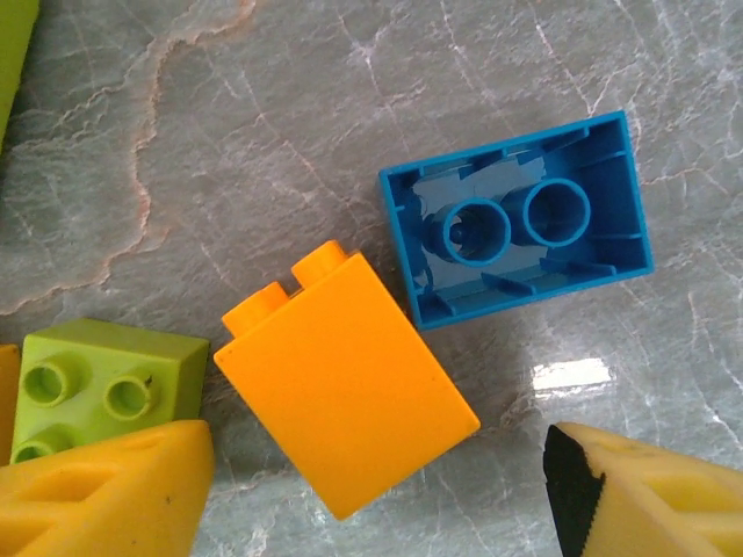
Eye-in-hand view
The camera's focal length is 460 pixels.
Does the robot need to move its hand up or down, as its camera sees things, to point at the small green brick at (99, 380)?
Should be up.
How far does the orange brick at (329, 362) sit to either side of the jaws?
Maybe 0.7 centimeters left.
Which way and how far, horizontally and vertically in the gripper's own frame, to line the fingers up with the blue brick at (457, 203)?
Shift 1.8 centimeters right and 4.4 centimeters up.
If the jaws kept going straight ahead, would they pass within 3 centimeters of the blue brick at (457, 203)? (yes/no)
no
